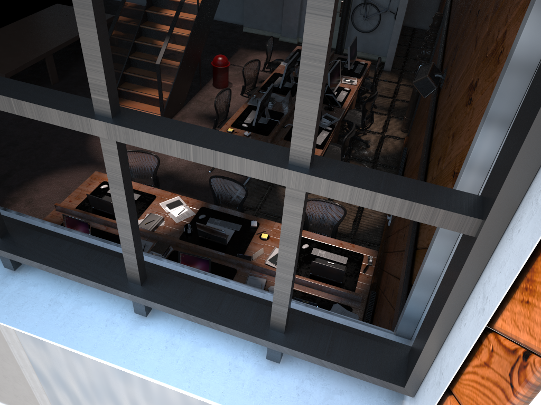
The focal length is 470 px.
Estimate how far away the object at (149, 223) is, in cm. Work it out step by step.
Edges: (139, 226), (163, 217)
True span ~ 33.2 cm
Span in the image = sqrt((163 - 139)**2 + (226 - 217)**2) = 26 px
Distance = focal length * true span / span in the image = 470 * 33.2 / 26 = 600.2 cm
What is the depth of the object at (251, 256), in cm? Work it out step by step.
Edges: (237, 256), (263, 250)
True span ~ 32.6 cm
Span in the image = sqrt((263 - 237)**2 + (256 - 250)**2) = 27 px
Distance = focal length * true span / span in the image = 470 * 32.6 / 27 = 567.5 cm
